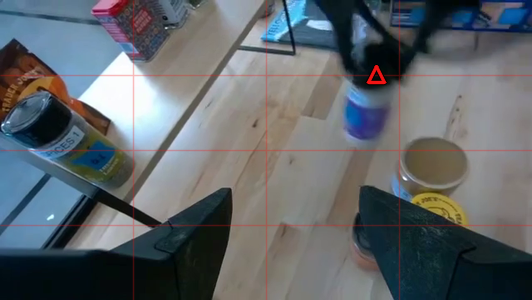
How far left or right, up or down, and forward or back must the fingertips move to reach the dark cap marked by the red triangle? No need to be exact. 8 centimeters right / 4 centimeters up / 13 centimeters forward
